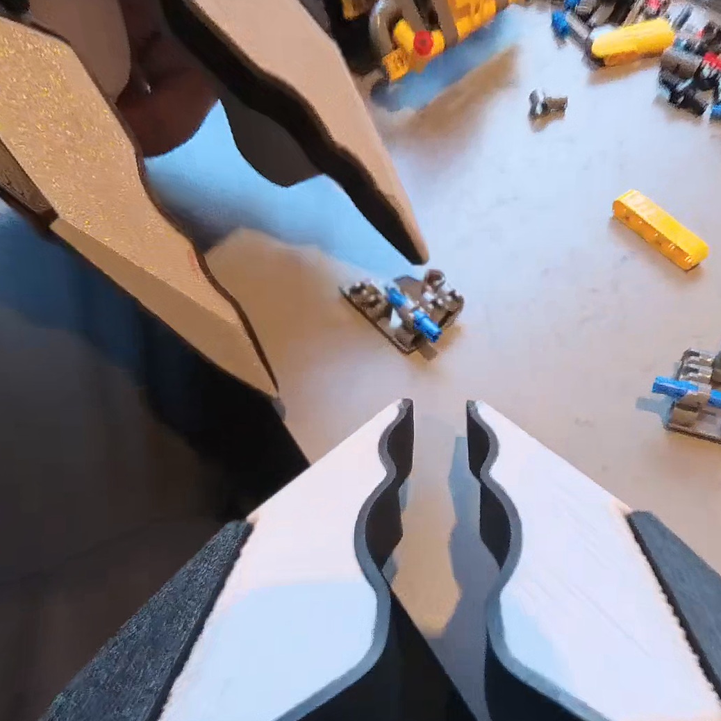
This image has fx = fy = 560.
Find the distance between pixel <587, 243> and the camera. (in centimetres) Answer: That's 21 centimetres.
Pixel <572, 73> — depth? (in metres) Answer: About 0.27 metres from the camera.
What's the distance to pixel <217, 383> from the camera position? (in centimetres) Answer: It's about 31 centimetres away.
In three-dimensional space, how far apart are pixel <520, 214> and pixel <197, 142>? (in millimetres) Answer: It comes to 141 millimetres.
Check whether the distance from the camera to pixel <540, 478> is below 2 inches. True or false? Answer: False.
